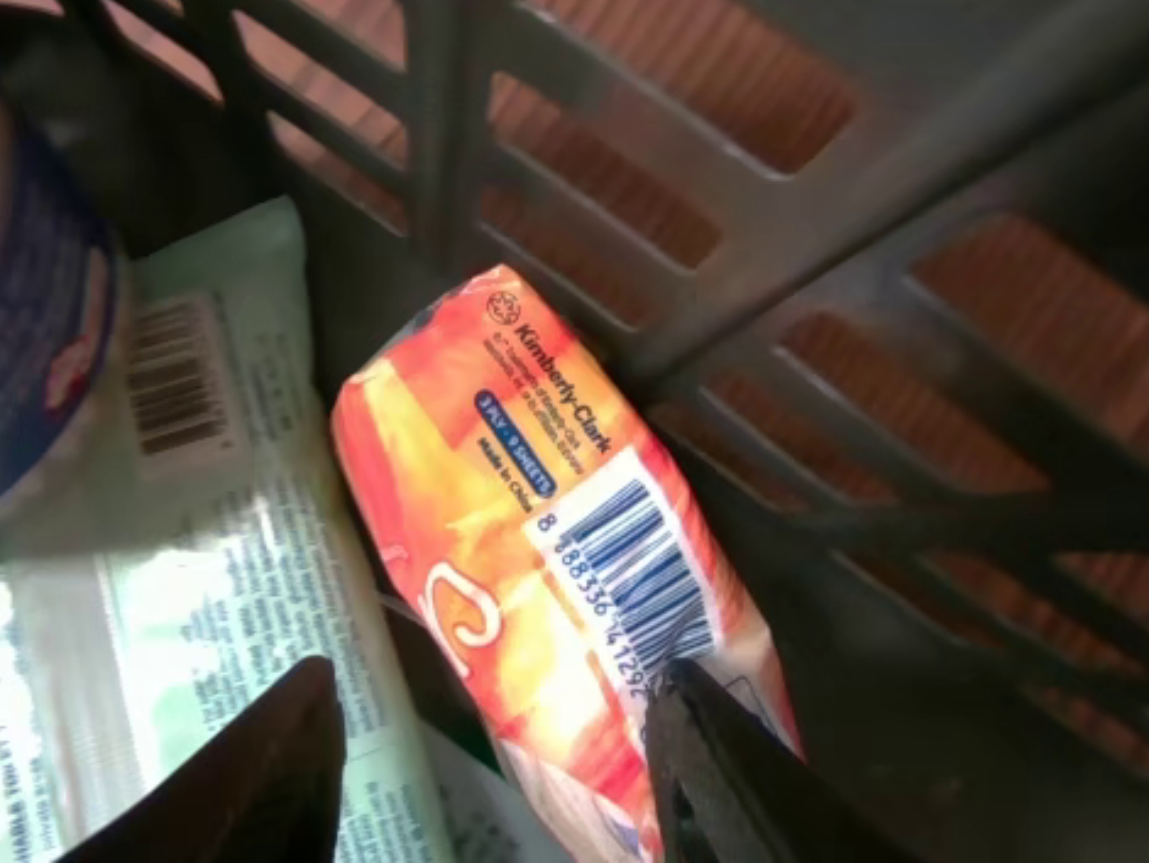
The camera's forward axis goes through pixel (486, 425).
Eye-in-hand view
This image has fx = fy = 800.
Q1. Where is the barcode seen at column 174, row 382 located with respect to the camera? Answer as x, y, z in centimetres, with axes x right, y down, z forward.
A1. (-4.9, -0.6, 12.4)

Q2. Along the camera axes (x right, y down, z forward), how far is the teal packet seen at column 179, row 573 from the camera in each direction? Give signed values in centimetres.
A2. (-4.6, 2.2, 11.8)

